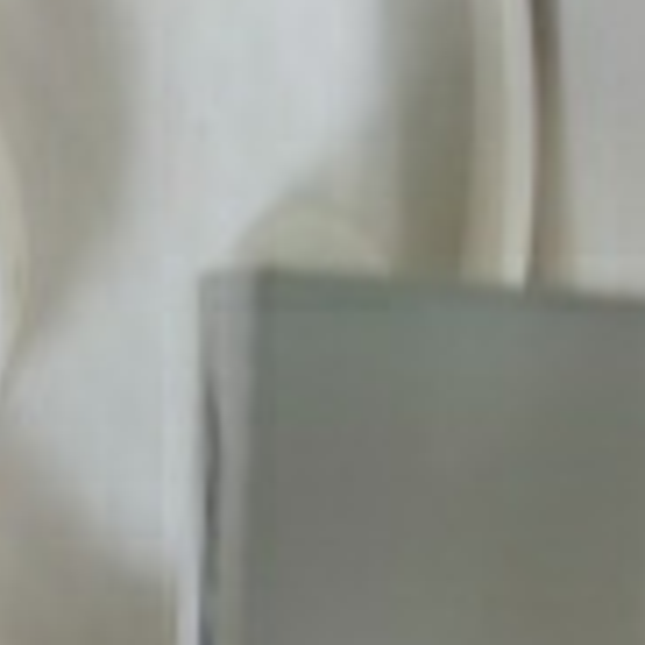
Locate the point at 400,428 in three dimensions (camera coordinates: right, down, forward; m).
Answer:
(0.005, 0.004, 0.073)

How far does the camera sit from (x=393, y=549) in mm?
75

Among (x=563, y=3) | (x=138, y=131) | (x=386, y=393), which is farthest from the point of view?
(x=138, y=131)

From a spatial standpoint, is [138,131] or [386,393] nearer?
[386,393]

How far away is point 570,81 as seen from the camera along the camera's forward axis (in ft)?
0.441

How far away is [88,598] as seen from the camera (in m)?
0.160

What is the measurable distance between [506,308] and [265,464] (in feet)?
0.055

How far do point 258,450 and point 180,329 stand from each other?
3.41 inches

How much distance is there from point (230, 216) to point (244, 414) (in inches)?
3.30

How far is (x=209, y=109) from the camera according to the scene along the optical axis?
15.4 centimetres

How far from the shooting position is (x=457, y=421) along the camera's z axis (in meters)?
0.074

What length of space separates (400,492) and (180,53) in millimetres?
87

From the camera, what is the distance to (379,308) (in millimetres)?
72

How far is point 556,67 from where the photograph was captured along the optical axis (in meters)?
0.135

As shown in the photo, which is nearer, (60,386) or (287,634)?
(287,634)

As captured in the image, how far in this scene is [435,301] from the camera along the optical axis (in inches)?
2.86

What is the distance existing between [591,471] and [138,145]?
9.3cm

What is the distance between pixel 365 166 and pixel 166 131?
28 millimetres

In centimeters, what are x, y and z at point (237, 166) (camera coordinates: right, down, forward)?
(-1.2, -1.2, 15.5)

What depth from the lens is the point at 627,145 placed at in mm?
136

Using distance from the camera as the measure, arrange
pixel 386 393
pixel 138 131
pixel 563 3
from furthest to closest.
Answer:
1. pixel 138 131
2. pixel 563 3
3. pixel 386 393

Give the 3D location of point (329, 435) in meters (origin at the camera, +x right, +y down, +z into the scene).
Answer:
(0.000, 0.004, 0.073)

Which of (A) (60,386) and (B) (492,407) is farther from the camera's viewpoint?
(A) (60,386)
